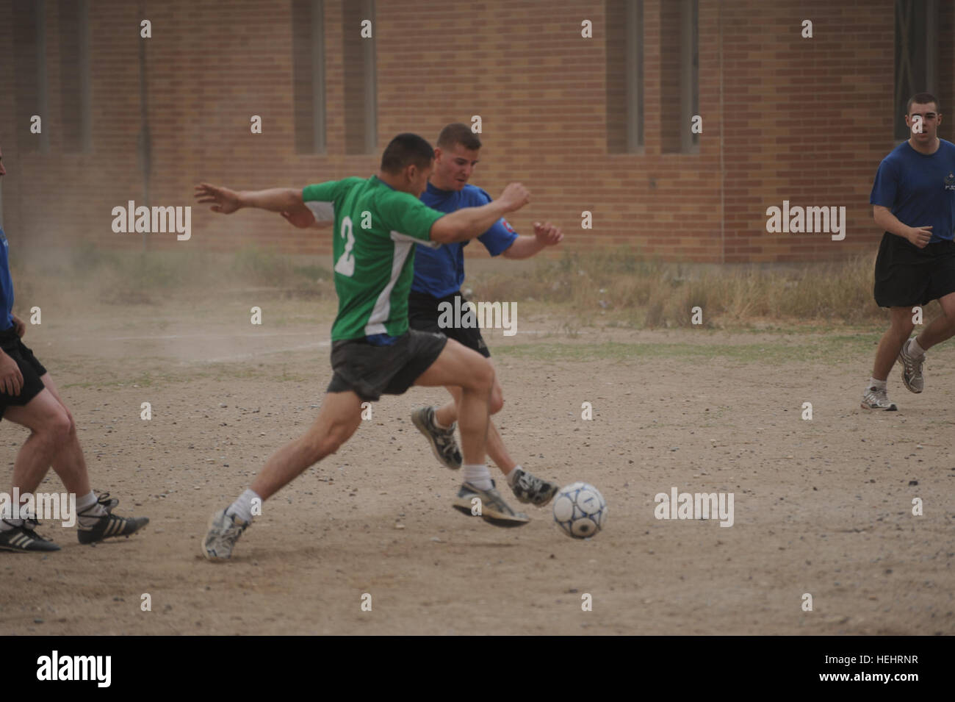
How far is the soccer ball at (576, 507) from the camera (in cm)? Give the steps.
Opposite edges: (579, 482), (579, 539)
Actual size ≈ 28.1 cm
Size in pixels = 539 - 482 = 57 px
Focal length ≈ 2570 px
Distance = focal length · actual size / size in pixels = 2570 · 28.1 / 57 = 1267.0 cm
